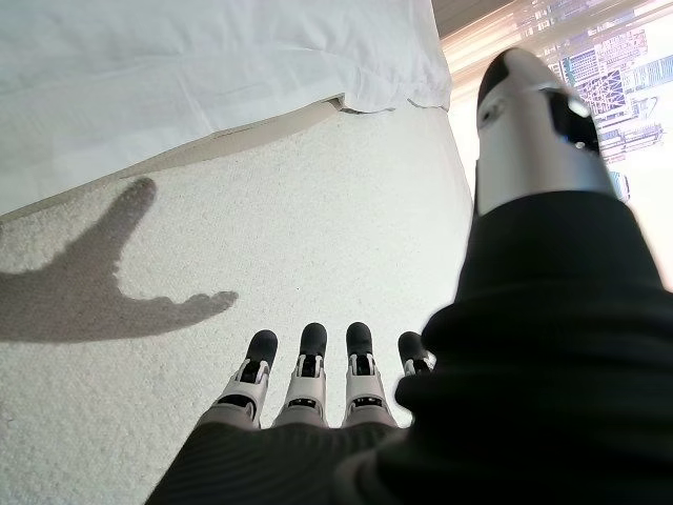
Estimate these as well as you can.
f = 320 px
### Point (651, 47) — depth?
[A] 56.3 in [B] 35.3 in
A

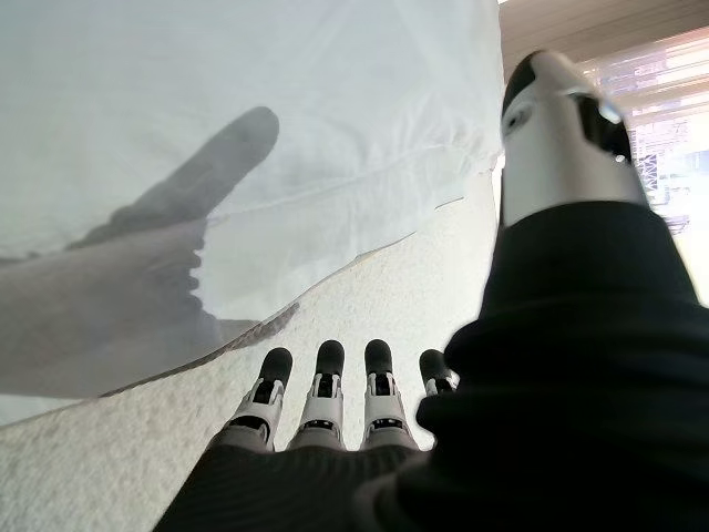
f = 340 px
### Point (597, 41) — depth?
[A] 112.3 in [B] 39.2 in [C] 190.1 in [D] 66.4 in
D

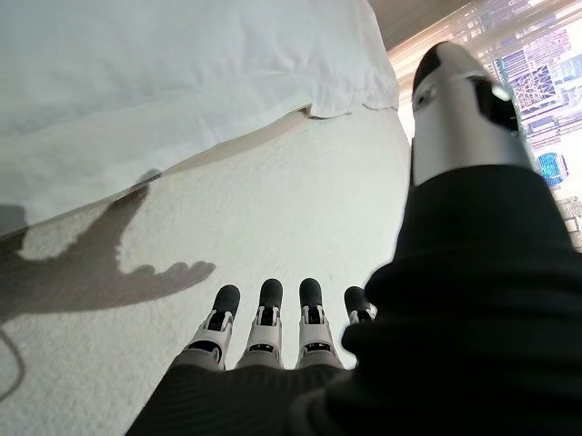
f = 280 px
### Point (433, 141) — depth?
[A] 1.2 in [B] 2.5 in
B

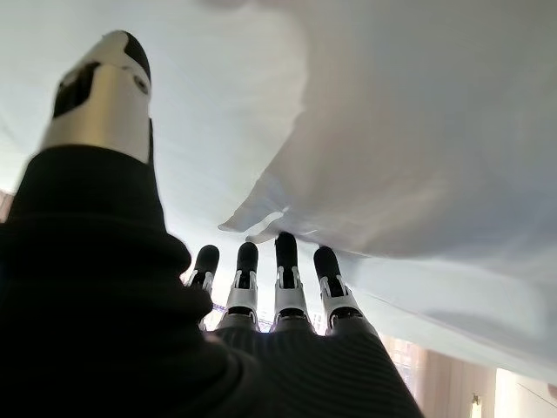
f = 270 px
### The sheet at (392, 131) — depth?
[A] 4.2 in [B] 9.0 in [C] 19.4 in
A

